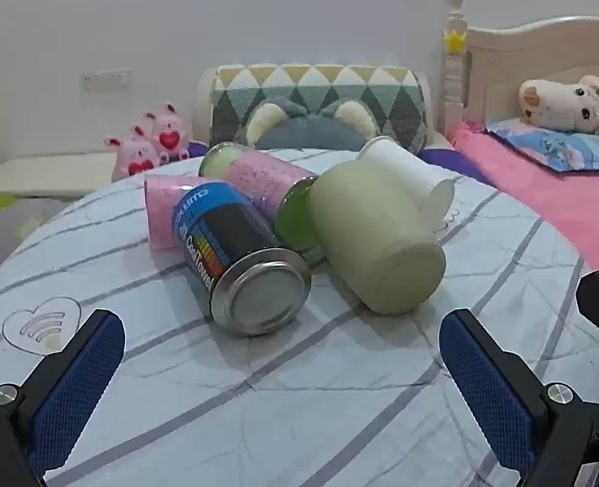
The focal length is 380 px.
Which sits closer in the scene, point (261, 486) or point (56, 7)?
point (261, 486)

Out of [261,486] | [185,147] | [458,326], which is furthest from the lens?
[185,147]

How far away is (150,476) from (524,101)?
131.9 cm

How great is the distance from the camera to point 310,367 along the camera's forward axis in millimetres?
211

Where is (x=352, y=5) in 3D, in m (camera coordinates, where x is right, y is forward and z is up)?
(0.187, 1.099, 0.789)

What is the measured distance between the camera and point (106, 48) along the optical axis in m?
1.20

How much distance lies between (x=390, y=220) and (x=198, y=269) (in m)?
0.12

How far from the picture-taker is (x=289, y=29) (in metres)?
1.16

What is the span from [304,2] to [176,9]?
0.46 meters

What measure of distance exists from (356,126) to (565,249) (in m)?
0.79

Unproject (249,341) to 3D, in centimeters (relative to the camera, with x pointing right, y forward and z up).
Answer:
(-3.0, 22.9, -6.1)

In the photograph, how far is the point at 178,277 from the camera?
0.936ft

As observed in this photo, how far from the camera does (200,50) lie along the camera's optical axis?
1206 millimetres

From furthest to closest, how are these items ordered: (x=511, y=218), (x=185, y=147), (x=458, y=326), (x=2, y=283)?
(x=185, y=147), (x=511, y=218), (x=2, y=283), (x=458, y=326)

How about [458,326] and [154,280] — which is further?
[154,280]

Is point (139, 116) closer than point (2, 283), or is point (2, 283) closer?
point (2, 283)

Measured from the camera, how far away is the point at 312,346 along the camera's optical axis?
8.93 inches

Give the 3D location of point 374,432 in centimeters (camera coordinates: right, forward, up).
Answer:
(3.7, 17.1, -9.4)

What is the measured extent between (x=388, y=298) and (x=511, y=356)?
15.3 cm

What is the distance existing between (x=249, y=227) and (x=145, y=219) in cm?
18.8

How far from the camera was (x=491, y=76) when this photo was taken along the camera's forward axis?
1.15 m

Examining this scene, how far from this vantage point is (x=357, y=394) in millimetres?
193

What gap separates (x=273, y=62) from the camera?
1217 millimetres
